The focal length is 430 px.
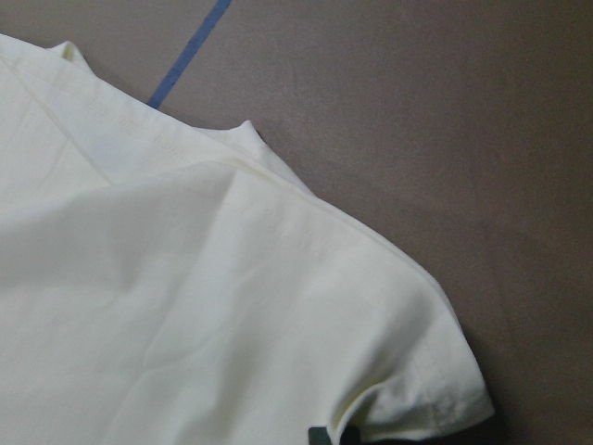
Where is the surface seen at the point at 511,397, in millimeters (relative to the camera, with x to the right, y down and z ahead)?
(83, 68, 166)

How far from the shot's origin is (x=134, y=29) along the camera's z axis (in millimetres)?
294

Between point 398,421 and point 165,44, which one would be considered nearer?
point 398,421

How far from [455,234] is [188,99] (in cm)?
17.3

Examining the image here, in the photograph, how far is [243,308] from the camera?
0.636 feet

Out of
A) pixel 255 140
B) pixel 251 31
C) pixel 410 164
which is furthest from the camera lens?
pixel 251 31

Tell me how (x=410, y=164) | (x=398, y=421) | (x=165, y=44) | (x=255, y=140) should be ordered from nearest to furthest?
(x=398, y=421) < (x=410, y=164) < (x=255, y=140) < (x=165, y=44)

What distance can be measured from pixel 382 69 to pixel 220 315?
14.8 cm

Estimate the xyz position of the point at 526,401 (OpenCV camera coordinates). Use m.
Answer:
(0.088, 0.069, 0.164)

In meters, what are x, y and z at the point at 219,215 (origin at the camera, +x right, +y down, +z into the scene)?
(-0.039, -0.003, 0.213)

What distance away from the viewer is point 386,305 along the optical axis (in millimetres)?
165

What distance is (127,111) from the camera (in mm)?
268

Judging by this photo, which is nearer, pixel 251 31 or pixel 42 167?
pixel 251 31

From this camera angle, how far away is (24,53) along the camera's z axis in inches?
12.81

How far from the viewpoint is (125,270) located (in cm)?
22.6

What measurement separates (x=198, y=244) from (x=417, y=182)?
11.1 centimetres

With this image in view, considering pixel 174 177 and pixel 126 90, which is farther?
pixel 126 90

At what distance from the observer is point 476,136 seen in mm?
197

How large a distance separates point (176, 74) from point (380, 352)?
209 millimetres

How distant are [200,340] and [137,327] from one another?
0.138ft

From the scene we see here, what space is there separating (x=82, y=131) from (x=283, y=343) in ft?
0.648

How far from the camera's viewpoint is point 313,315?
0.182 m

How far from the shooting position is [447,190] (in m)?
0.195
